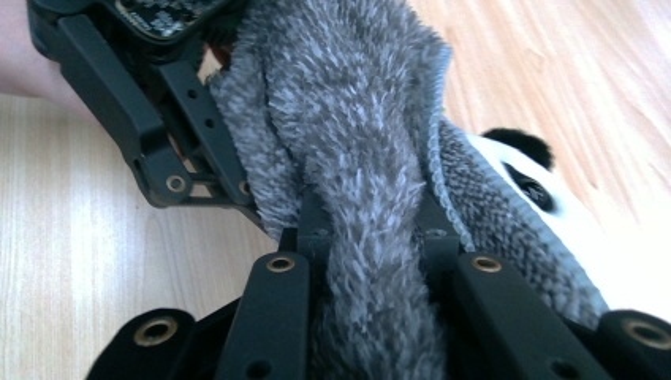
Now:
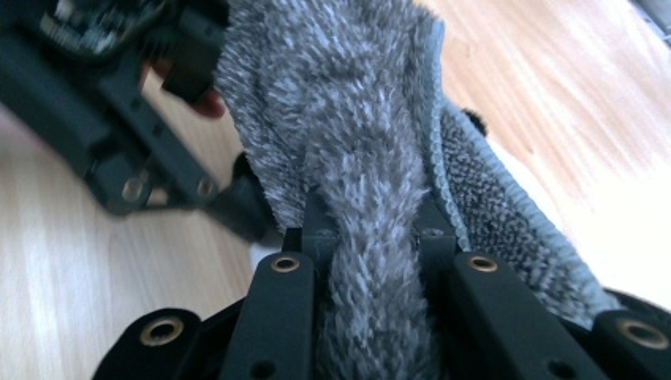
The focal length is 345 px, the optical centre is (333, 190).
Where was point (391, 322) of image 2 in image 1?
moved
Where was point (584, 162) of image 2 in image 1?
[657, 206]
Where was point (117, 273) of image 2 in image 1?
[152, 252]
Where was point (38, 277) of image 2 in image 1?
[80, 245]
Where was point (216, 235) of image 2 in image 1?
[249, 228]
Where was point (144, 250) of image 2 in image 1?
[179, 234]
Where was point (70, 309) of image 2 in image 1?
[105, 280]
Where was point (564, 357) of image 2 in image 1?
on the gripper
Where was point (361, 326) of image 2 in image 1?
moved
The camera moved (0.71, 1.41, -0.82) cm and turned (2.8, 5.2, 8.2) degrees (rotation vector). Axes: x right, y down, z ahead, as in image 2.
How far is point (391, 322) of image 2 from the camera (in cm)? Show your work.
Match in image 1: it moved, so can't triangulate
Estimated depth ≈ 7.0 cm
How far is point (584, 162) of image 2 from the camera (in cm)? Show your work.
Match in image 1: (657, 206)
Lens distortion: small
With the camera's turn undone = (657, 206) rotated by (-2.8, -5.2, -8.2) degrees = (603, 180)
Disparity in x = 603 − 584 = 19 px
Pixels from centre = 603 − 333 = 270 px
Depth = (focal length × move right − pixels from centre × move ahead) / disparity = (345 × 0.71 − 270 × (-0.82)) / 19 = (244.95 − (-221.4)) / 19 = 466.35 / 19 = 24.5 cm
